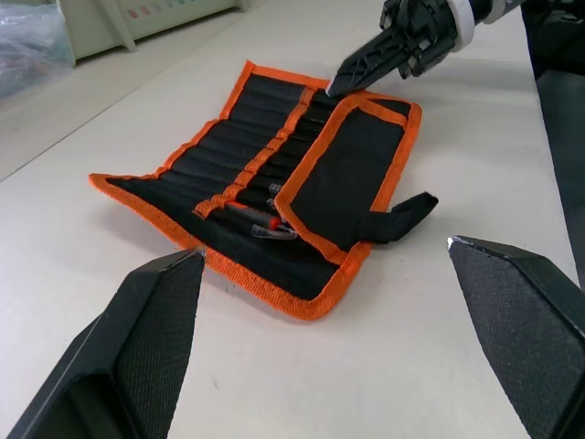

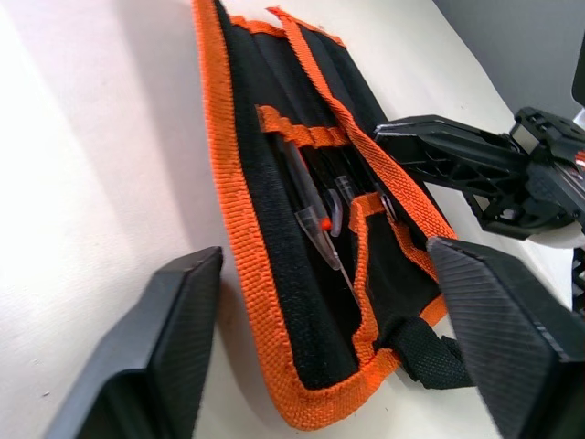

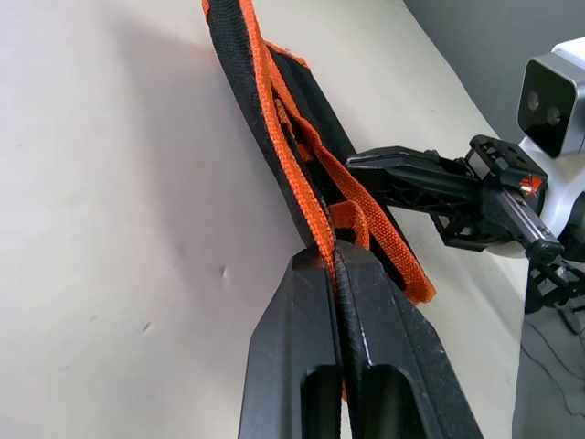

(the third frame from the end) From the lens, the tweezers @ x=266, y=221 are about 211 millimetres away.
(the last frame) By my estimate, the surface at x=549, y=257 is 162 millimetres from the camera.
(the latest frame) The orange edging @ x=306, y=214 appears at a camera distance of 98 millimetres.
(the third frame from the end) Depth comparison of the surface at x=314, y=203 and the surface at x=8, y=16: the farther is the surface at x=8, y=16.
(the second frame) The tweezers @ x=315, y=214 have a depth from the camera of 140 millimetres.
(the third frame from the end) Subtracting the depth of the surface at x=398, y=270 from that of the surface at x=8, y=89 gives 173 millimetres.
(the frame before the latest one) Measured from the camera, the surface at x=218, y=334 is 99 millimetres away.
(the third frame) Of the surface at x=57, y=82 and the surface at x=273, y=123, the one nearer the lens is the surface at x=273, y=123.
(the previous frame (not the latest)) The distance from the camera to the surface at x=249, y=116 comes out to 123 millimetres.
